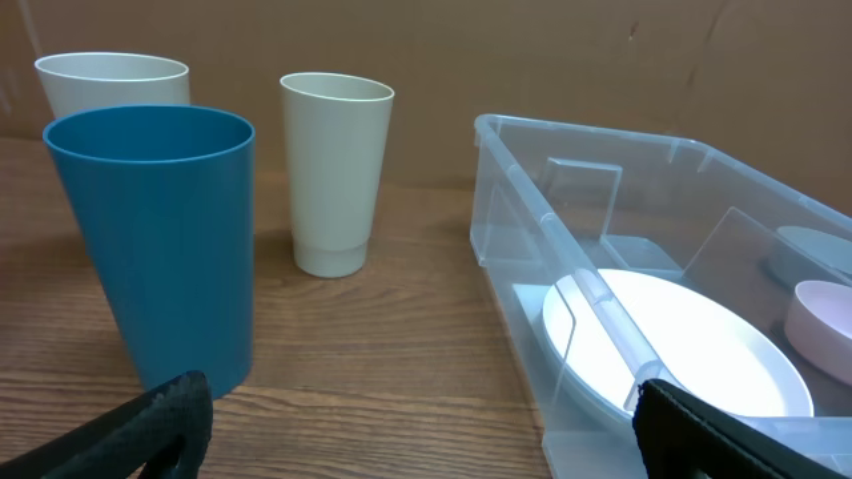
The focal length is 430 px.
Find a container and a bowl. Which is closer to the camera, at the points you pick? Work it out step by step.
Container: at (607, 205), depth ≈ 50.9 cm
Bowl: at (818, 326), depth ≈ 34.1 cm
Comparison: 34.1 < 50.9
Closer: bowl
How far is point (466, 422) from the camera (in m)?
0.284
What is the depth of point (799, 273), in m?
0.362
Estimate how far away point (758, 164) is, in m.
0.624
